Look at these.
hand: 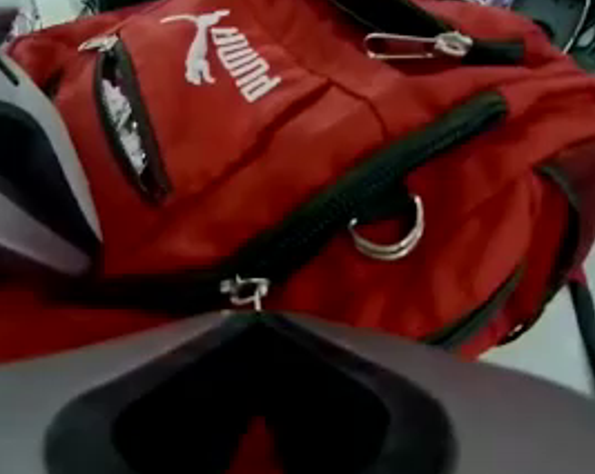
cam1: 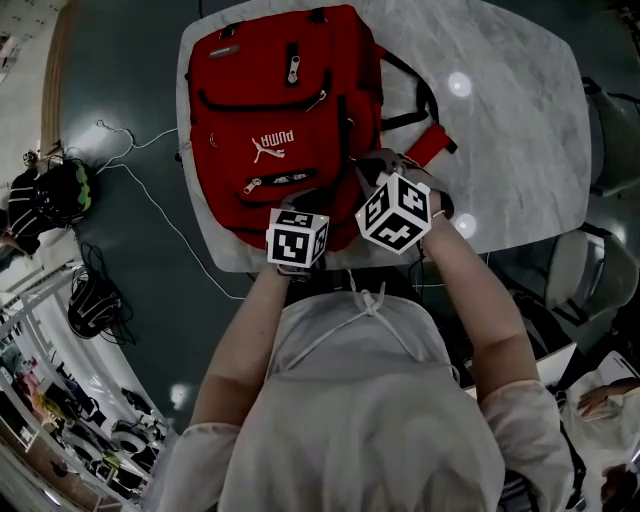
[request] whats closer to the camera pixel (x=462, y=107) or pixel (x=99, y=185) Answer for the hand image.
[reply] pixel (x=462, y=107)
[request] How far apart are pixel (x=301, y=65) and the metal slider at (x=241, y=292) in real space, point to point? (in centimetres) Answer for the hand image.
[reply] 12.4 centimeters
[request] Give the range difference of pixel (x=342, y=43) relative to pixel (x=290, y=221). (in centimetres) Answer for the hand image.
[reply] 2.5 centimeters
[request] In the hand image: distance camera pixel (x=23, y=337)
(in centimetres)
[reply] 12.5 centimeters
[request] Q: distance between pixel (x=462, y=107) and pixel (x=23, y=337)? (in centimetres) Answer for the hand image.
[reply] 21.0 centimeters
